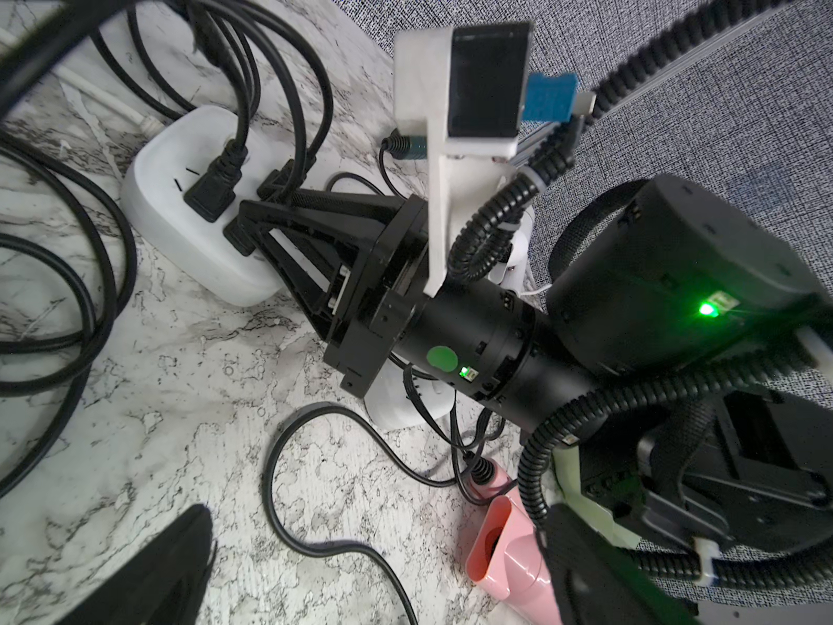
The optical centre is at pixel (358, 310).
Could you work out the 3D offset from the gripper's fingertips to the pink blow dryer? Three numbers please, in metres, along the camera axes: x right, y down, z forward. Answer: 0.110, 0.138, 0.193
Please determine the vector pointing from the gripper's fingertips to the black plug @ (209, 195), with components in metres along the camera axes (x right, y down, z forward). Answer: -0.082, -0.110, 0.083
